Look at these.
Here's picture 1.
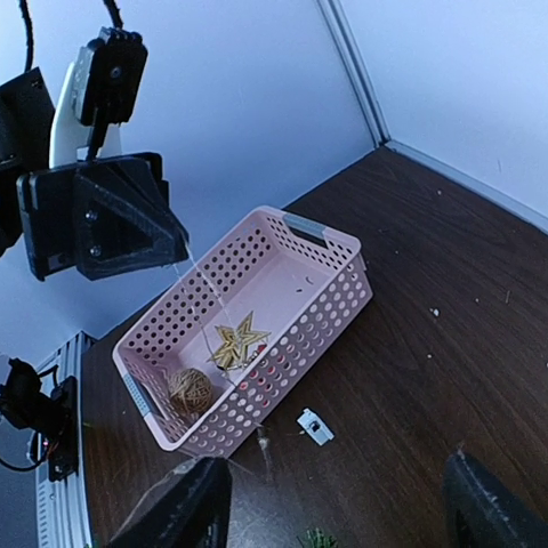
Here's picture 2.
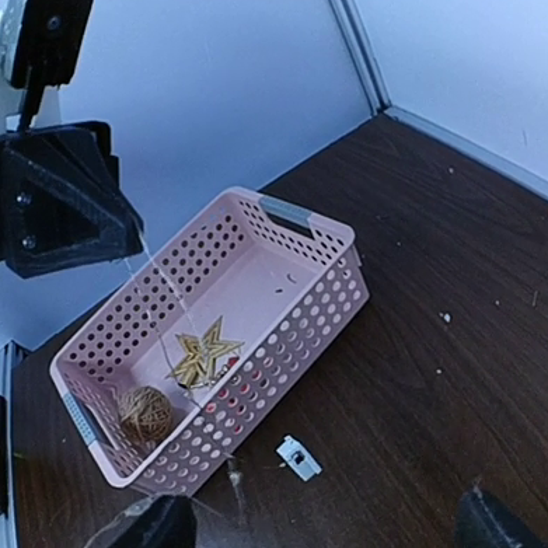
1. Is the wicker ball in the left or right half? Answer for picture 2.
Left.
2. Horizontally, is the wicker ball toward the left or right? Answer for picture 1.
Left.
